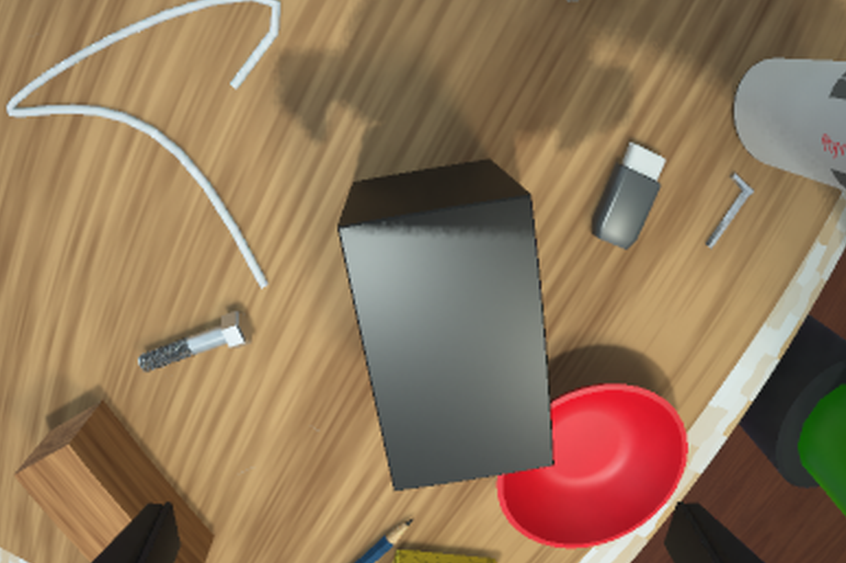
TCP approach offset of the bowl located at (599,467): 19 centimeters
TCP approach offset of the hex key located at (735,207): 18 centimeters
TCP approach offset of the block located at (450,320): 10 centimeters
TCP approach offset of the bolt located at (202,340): 18 centimeters
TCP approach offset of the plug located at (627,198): 18 centimeters
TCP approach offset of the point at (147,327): 19 centimeters
